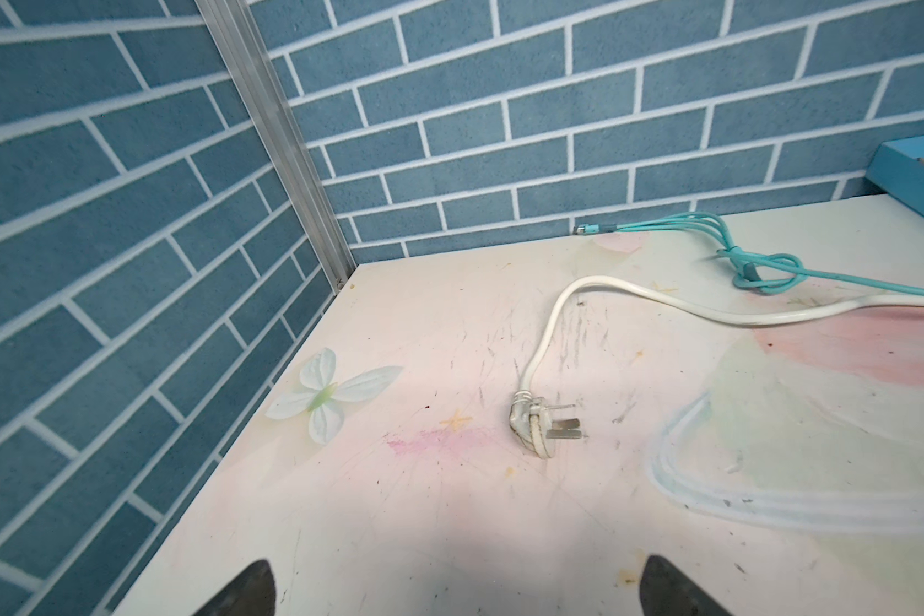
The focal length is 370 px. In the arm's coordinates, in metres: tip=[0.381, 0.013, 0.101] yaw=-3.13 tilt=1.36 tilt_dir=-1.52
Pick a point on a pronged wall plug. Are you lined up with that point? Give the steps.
Pronged wall plug: at (534, 423)
Spot straight below the gripper: below the image
Gap right in the image ≈ 0.032 m
Gap up in the image ≈ 0.114 m
Image right, in the arm's axes = (cos(yaw), sin(yaw)) = (cos(-3.13), sin(-3.13)) = (-1.000, -0.012)
Image up, in the arm's axes = (-sin(yaw), cos(yaw)) = (0.012, -1.000)
Move = gap right * image right + gap up * image up = 0.032 * (-1.000, -0.012) + 0.114 * (0.012, -1.000) = (-0.031, -0.114) m
Goal = tip + move = (0.381, 0.013) + (-0.031, -0.114) = (0.350, -0.101) m
Distance to move = sqrt((-0.031)^2 + (-0.114)^2) = 0.118 m
Lined up (within 0.02 m)? 0.118 >= 0.02, so no
